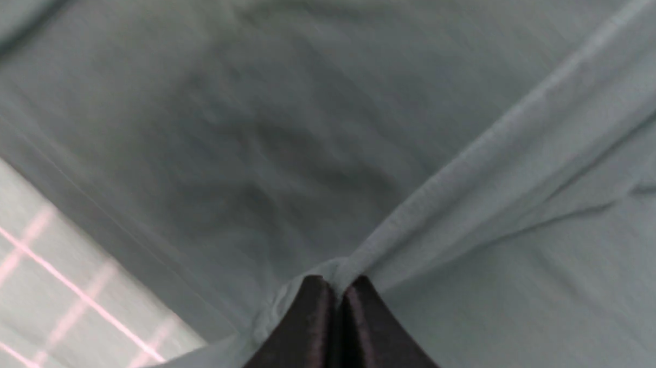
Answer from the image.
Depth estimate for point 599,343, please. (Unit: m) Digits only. 0.227
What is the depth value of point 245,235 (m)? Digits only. 0.234
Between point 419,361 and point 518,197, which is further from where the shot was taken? point 518,197
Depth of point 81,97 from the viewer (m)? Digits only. 0.225
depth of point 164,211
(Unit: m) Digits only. 0.233
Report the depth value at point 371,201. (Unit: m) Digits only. 0.232
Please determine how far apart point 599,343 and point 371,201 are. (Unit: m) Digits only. 0.124
